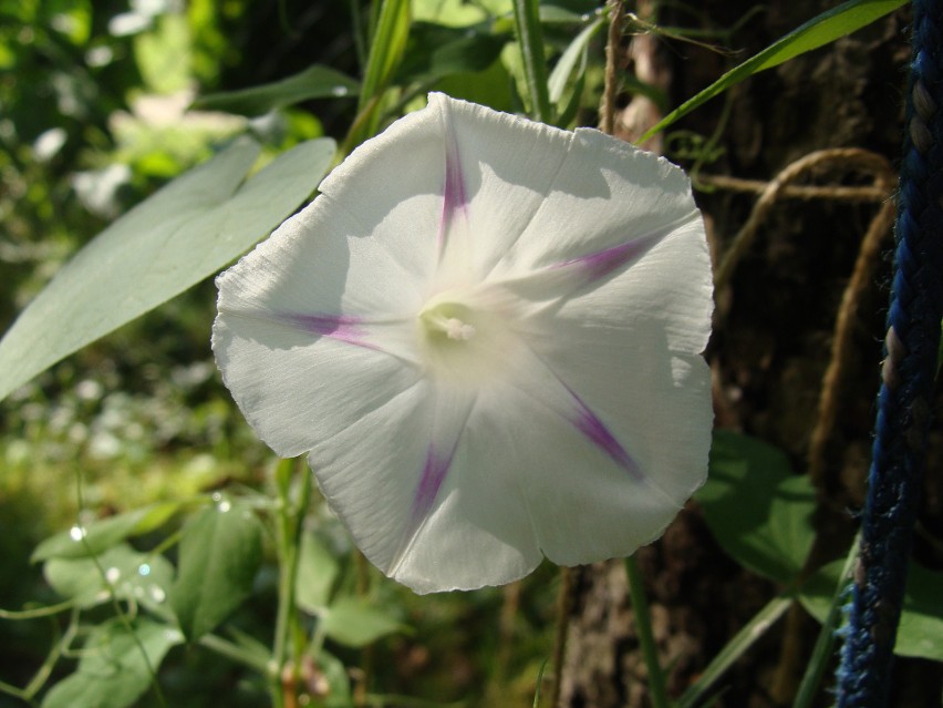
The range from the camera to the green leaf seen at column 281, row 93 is 23.4 centimeters.
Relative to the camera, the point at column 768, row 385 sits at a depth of 26.1 centimeters.
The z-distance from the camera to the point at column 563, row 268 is 18.6 centimeters.
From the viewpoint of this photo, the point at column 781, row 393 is 25.9 centimeters away.
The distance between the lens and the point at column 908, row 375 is 17.9 centimeters.
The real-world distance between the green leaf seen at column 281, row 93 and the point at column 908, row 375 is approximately 12.0 centimeters.
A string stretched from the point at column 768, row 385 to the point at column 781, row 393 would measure 0.3 centimeters.
